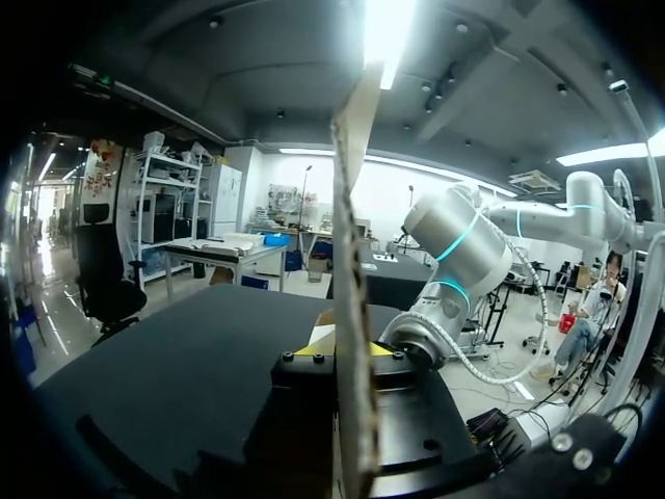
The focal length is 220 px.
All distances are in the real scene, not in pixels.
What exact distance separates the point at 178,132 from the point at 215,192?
5.810 ft

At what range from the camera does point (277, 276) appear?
365.0 cm

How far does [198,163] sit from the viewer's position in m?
2.695

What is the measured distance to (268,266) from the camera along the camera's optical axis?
3.653 m

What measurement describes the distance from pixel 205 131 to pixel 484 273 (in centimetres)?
462.2

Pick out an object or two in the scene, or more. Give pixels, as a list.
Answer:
- raised panel (347,229)

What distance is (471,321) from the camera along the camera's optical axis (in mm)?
1619

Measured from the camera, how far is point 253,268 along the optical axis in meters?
3.677

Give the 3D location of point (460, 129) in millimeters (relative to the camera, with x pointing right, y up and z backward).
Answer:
(2434, 2628, -3455)

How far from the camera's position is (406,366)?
7.2 cm

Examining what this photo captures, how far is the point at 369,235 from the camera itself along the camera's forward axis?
468.5cm

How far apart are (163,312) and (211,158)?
3.542 meters

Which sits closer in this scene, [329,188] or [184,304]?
[184,304]

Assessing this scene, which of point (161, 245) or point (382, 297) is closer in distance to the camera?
point (382, 297)

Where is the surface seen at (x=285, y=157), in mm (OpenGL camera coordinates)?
(-1340, 2338, -4637)

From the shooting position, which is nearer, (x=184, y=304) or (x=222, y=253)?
(x=184, y=304)

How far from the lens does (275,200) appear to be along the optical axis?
15.577 ft

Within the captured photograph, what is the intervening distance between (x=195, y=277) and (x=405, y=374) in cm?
355.6
